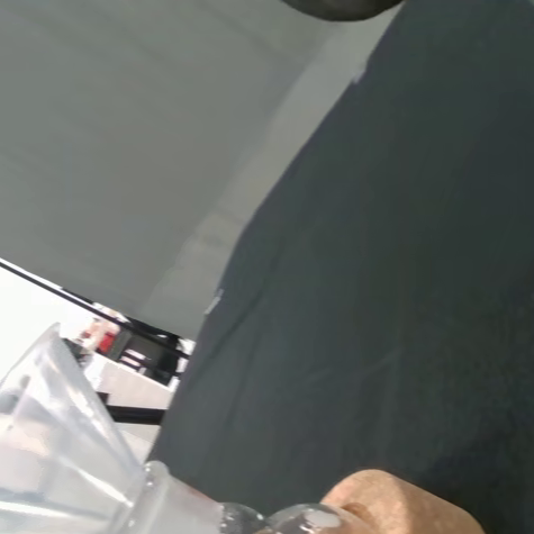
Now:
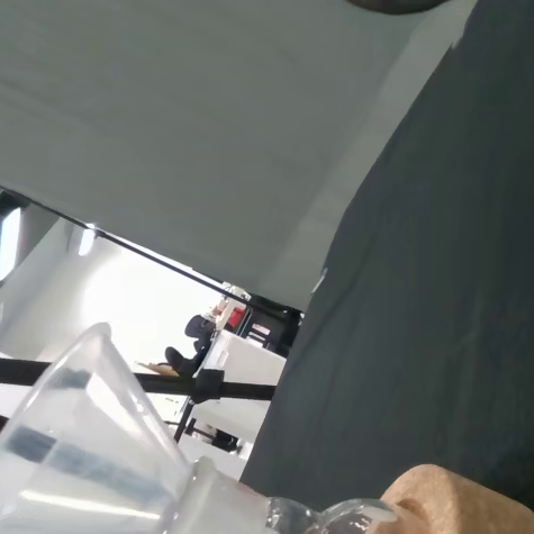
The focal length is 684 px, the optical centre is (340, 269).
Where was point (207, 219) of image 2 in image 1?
[85, 236]
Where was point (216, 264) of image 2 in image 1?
[93, 284]
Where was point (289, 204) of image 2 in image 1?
[175, 224]
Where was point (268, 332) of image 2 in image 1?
[142, 357]
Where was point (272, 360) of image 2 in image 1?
[149, 385]
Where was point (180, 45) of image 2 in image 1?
[67, 54]
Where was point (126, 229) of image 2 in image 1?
out of view
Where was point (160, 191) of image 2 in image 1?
[35, 204]
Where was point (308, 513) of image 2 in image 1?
[260, 517]
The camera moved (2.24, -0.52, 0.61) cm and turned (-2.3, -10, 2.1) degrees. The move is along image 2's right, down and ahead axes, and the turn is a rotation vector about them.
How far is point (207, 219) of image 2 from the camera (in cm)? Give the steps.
Same point in image 1: (85, 236)
Lens distortion: small
With the camera's turn undone = (85, 236) rotated by (2.3, 10, -2.1) degrees = (212, 217)
Shift in x = 212 - 207 = 5 px, too small to triangulate
Depth: about 203.8 cm
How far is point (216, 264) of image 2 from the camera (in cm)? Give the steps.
Same point in image 1: (93, 284)
Lens distortion: small
With the camera's turn undone = (93, 284) rotated by (2.3, 10, -2.1) degrees = (221, 263)
Shift in x = 221 - 216 = 5 px, too small to triangulate
Depth: about 216.4 cm
